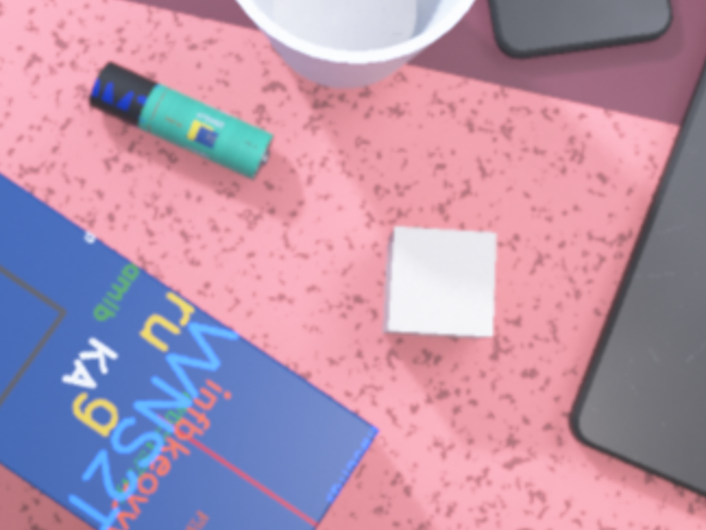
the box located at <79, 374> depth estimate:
34.8 cm
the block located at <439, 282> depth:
42.2 cm
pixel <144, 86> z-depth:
44.2 cm
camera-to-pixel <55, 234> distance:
35.1 cm
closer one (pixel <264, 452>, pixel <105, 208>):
pixel <264, 452>
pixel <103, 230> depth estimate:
45.4 cm
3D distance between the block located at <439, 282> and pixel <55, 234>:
13.3 cm
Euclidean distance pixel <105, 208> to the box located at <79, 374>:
11.9 cm
